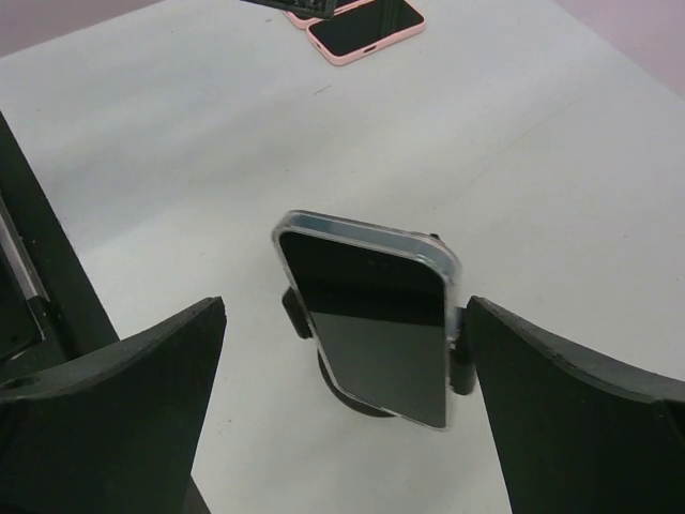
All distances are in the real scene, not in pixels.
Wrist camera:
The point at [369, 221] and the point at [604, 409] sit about 361 mm from each other.
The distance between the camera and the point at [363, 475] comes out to 326 mm.
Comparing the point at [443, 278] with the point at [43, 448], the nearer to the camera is the point at [43, 448].
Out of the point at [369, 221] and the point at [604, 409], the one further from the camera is the point at [369, 221].
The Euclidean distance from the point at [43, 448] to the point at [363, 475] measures 304 mm.
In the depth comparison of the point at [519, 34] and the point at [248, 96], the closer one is the point at [248, 96].
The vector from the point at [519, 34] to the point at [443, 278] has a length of 562 mm.
